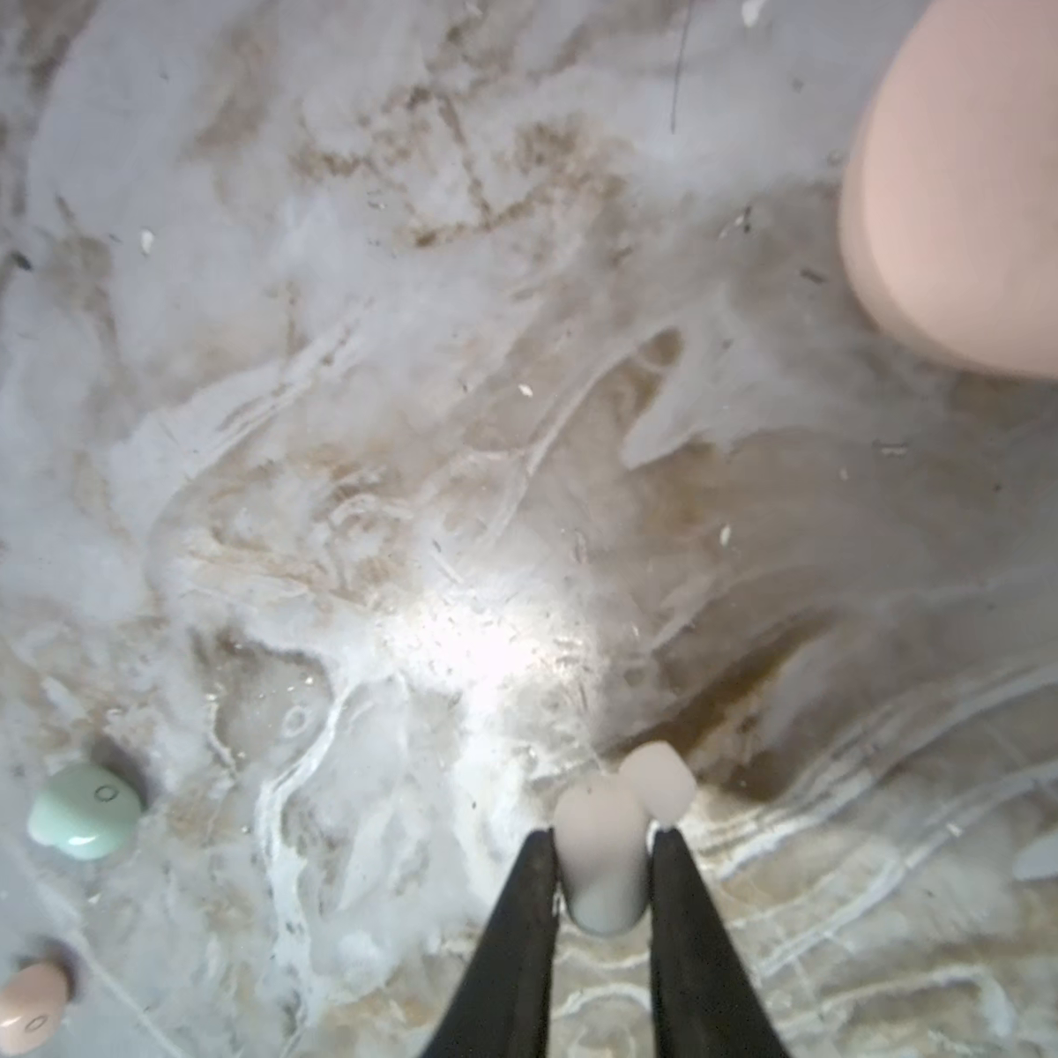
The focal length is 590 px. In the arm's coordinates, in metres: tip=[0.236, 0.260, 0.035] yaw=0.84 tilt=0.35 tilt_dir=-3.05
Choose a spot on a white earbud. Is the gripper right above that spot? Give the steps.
White earbud: pixel (600, 875)
Going straight down, the gripper lands at: (598, 861)
Error right in the picture: about 0.002 m
Error up in the picture: about 0.004 m
Picture right, in the arm's axes = (cos(yaw), sin(yaw)) = (cos(0.84), sin(0.84)) = (0.667, 0.745)
Picture up, in the arm's axes = (-sin(yaw), cos(yaw)) = (-0.745, 0.667)
Move = error right * picture right + error up * picture up = 0.002 * (0.667, 0.745) + 0.004 * (-0.745, 0.667) = (-0.002, 0.004) m
Goal = tip + move = (0.236, 0.260) + (-0.002, 0.004) = (0.234, 0.264) m
Length of the move = sqrt((-0.002)^2 + 0.004^2) = 0.004 m
Lined up (within 0.02 m)? 0.004 < 0.02, so yes
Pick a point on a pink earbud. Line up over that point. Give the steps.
Pink earbud: pixel (27, 1003)
Going straight down, the gripper lands at: (598, 861)
Error right in the picture: about -0.159 m
Error up in the picture: about -0.082 m
Picture right, in the arm's axes = (cos(yaw), sin(yaw)) = (cos(0.84), sin(0.84)) = (0.667, 0.745)
Picture up, in the arm's axes = (-sin(yaw), cos(yaw)) = (-0.745, 0.667)
Move = error right * picture right + error up * picture up = -0.159 * (0.667, 0.745) + (-0.082) * (-0.745, 0.667) = (-0.045, -0.173) m
Goal = tip + move = (0.236, 0.260) + (-0.045, -0.173) = (0.191, 0.087) m
Length of the move = sqrt((-0.045)^2 + (-0.173)^2) = 0.179 m
Lined up before the move (within 0.02 m)? 0.179 >= 0.02, so no
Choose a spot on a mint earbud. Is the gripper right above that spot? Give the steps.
Mint earbud: pixel (82, 812)
Going straight down, the gripper lands at: (598, 861)
Error right in the picture: about -0.122 m
Error up in the picture: about -0.020 m, after correcting for the viewing angle (in raw pixels, the point is above the landing spot)
Picture right, in the arm's axes = (cos(yaw), sin(yaw)) = (cos(0.84), sin(0.84)) = (0.667, 0.745)
Picture up, in the arm's axes = (-sin(yaw), cos(yaw)) = (-0.745, 0.667)
Move = error right * picture right + error up * picture up = -0.122 * (0.667, 0.745) + (-0.020) * (-0.745, 0.667) = (-0.066, -0.104) m
Goal = tip + move = (0.236, 0.260) + (-0.066, -0.104) = (0.170, 0.156) m
Length of the move = sqrt((-0.066)^2 + (-0.104)^2) = 0.123 m
Lined up (within 0.02 m)? 0.123 >= 0.02, so no
